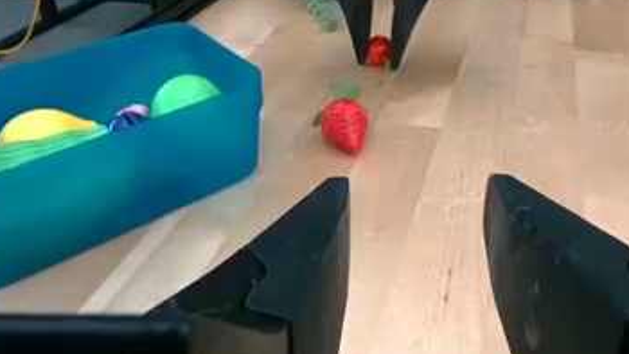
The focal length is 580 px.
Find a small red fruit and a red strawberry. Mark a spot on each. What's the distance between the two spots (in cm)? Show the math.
Small red fruit: at (380, 44), depth: about 49.0 cm
Red strawberry: at (344, 114), depth: about 38.0 cm
Gap across the image: about 6.4 cm
Depth gap = 49.0 - 38.0 = 11.0 cm
Straight-line distance = sqrt(gap across the image^2 + depth gap^2) = sqrt(6.4^2 + 11.0^2) = 12.7 cm
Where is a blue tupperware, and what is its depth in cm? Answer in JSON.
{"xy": [45, 209], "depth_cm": 28.7}
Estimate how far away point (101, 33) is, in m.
2.705
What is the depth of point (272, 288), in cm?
6.5
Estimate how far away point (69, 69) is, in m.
0.385
